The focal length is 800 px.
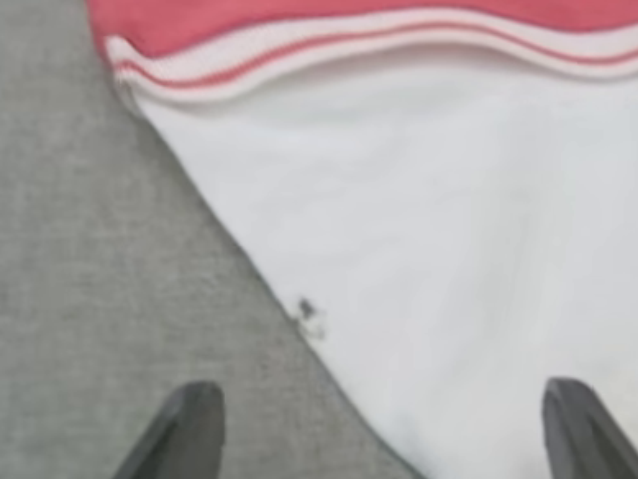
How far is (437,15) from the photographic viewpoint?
17.9 cm

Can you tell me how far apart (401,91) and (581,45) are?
0.143ft

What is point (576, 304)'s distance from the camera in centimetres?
13.1

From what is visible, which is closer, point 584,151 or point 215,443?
point 215,443

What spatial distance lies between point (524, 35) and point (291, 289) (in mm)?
86

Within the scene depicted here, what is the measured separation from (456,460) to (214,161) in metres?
0.07

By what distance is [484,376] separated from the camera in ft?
0.40

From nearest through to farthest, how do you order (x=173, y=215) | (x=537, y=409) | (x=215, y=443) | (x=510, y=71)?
(x=215, y=443) < (x=537, y=409) < (x=173, y=215) < (x=510, y=71)

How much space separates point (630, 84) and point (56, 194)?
0.12m

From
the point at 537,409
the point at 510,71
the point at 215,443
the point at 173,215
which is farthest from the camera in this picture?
the point at 510,71

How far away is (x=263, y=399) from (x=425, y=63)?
8.7 cm

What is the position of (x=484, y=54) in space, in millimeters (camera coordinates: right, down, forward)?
(36, -39, 176)

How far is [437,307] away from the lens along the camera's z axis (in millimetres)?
129

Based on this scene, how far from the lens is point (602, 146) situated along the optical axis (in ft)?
0.52

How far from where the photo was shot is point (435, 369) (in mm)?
121

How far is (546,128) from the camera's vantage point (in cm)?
16.1

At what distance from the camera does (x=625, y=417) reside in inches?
4.53

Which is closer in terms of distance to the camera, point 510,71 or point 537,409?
point 537,409

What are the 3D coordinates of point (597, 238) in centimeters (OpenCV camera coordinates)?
(5.0, 0.0, 14.1)

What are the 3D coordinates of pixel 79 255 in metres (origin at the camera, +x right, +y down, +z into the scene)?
(-0.039, 0.003, 0.136)

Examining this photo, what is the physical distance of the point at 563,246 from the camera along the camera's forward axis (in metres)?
0.14

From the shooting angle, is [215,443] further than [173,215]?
No

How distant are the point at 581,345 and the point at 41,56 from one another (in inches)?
4.89
